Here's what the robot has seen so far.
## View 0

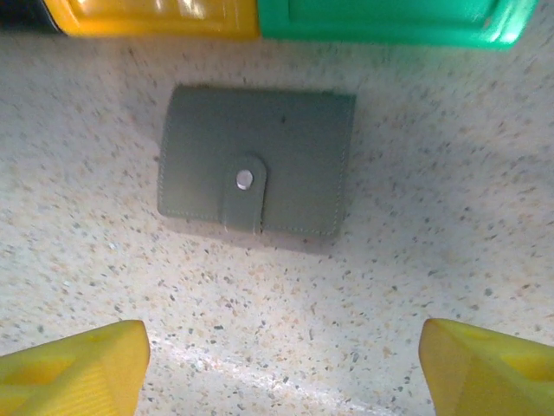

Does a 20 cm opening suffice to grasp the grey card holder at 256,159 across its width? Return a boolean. True
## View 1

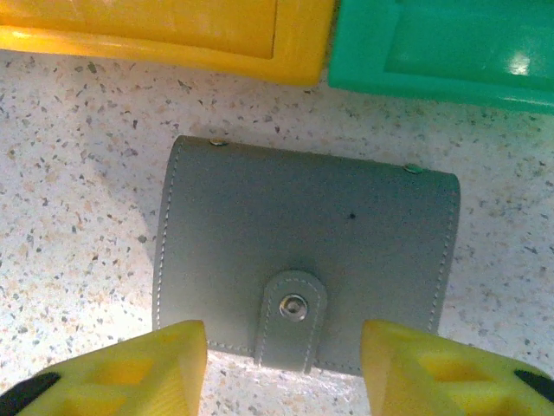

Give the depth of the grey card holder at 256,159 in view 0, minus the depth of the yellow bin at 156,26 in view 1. 7.7 cm
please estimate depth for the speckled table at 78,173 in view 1 ~14.4 cm
